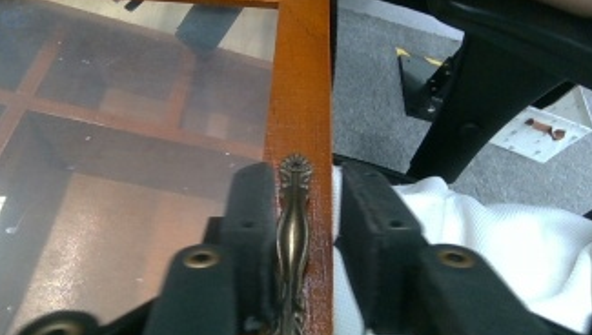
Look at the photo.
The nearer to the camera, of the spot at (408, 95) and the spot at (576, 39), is the spot at (576, 39).
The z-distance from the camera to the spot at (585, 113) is 55.5 inches.
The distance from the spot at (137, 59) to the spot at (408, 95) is 54.7 inches.
